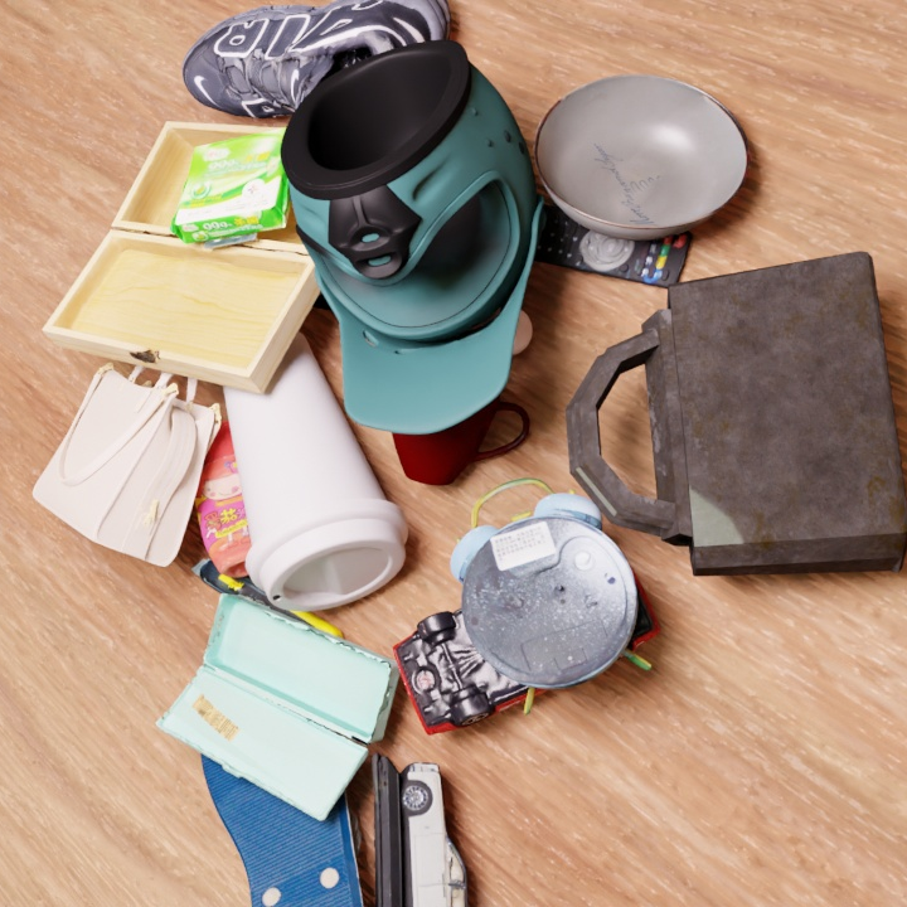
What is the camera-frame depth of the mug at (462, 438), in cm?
90.6
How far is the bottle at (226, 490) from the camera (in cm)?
101.4
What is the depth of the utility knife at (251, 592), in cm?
100.1
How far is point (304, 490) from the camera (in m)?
0.884
